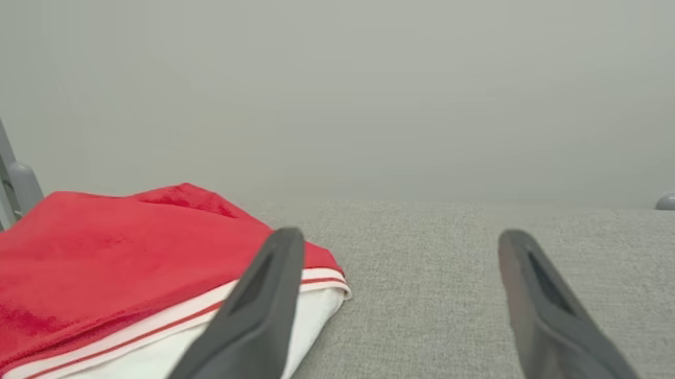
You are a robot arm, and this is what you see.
**Question:** Depth reading at the spot at (x=191, y=314) (inches)?
**Answer:** 9.6 inches.

**Question:** Given 50 inches, is the spot at (x=172, y=118) nearer the camera than that?
**Answer:** Yes.

**Question:** What's the depth of the spot at (x=553, y=352) in this frame (inches)?
**Answer:** 2.9 inches.

**Question:** So how far away from us is the spot at (x=327, y=103) in this picture (inches)?
**Answer:** 26.5 inches.

**Question:** Tell me how far it is between the spot at (x=191, y=314) and the spot at (x=527, y=347). (Unit: inches)
**Answer:** 7.6 inches.

